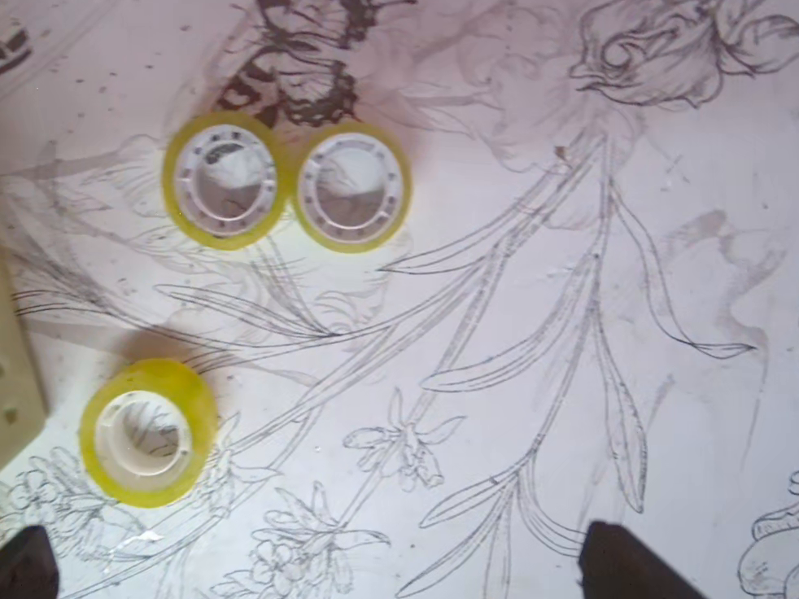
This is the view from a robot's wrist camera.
**Question:** Looking down the gripper's axis, how far ahead of the tips is the yellow tape roll at pixel (x=142, y=462)?
**Answer:** 9.3 cm from the fingertips.

**Question:** Measure the sideways offset of the yellow tape roll at pixel (x=142, y=462) from the jaws.
**Answer:** Maybe 7.0 cm to the left.

